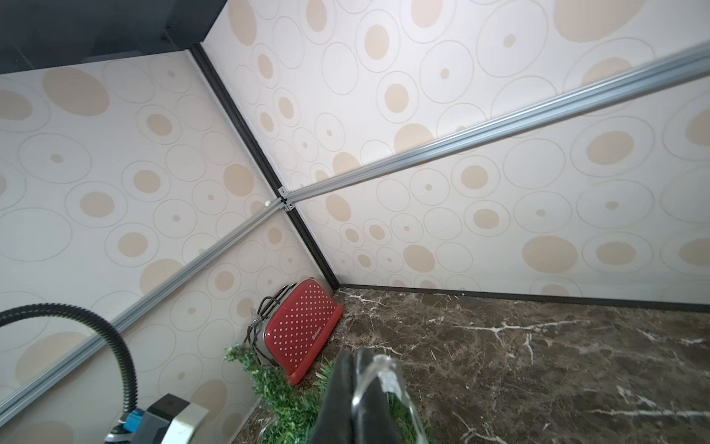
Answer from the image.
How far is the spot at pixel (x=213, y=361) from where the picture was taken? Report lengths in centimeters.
73.4 cm
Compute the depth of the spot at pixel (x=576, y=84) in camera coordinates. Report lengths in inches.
16.2 in
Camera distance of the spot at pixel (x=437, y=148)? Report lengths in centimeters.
56.0 cm
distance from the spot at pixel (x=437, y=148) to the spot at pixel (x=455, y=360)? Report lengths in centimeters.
46.4 cm
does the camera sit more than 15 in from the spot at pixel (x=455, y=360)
Yes
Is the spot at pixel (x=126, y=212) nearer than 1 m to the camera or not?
Yes
